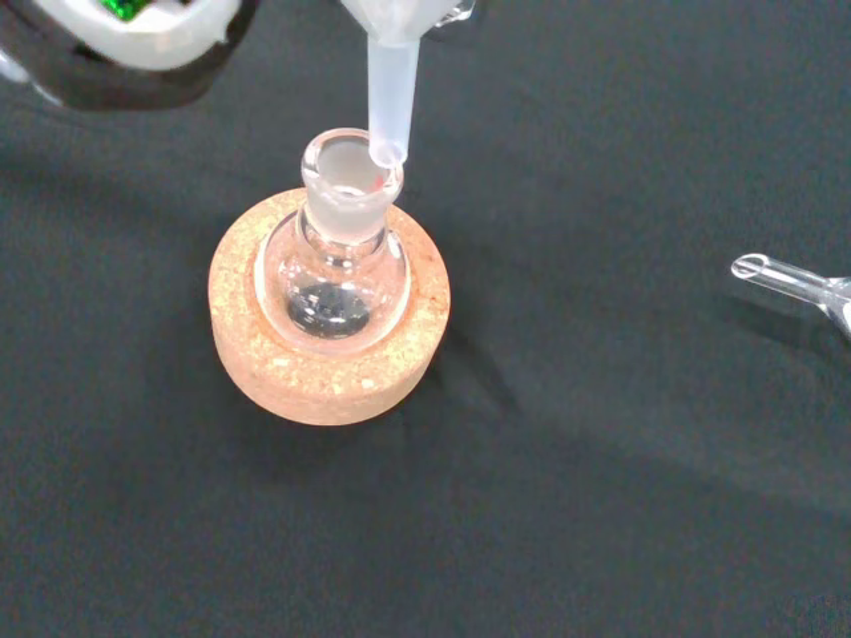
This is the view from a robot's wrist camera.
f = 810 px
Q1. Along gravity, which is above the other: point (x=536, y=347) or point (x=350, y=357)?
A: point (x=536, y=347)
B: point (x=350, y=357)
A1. B

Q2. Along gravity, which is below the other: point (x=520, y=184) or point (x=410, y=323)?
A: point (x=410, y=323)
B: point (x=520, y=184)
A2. B

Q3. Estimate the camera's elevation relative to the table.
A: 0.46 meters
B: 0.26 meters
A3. B

